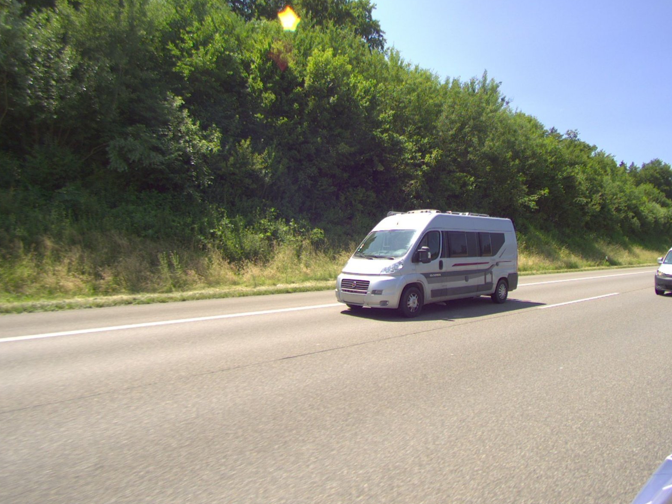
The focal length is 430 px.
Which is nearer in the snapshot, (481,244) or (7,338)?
(7,338)

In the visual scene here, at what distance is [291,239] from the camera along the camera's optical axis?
21.3 metres

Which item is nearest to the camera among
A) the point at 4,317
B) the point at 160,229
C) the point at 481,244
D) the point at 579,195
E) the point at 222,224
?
the point at 4,317

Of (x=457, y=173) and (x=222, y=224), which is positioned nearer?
(x=222, y=224)

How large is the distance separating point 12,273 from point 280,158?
14.8 metres

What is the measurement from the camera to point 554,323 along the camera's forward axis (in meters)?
8.64

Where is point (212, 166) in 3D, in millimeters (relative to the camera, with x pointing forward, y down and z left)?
(21639, -4165, 6283)

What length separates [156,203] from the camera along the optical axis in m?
18.8

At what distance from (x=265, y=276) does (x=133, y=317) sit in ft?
26.3

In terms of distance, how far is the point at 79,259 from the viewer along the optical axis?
14256 millimetres

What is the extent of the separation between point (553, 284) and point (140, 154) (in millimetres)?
18286

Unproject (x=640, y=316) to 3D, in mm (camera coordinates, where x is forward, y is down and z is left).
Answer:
(9468, 1388, -6804)

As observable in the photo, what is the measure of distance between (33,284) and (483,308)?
42.3 ft

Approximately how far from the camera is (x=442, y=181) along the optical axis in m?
32.8

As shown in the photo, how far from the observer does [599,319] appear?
29.8 feet

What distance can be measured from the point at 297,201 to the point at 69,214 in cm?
1173

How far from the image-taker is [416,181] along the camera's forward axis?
3137 centimetres

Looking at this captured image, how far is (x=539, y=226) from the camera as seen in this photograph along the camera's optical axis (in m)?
45.3

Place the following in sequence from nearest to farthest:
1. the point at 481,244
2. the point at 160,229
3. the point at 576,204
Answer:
the point at 481,244 < the point at 160,229 < the point at 576,204

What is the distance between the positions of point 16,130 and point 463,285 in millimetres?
20017

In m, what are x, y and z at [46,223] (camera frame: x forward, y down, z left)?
(14.76, -0.93, 9.99)

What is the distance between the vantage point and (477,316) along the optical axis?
9.53 meters

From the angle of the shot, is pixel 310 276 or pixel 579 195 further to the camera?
pixel 579 195
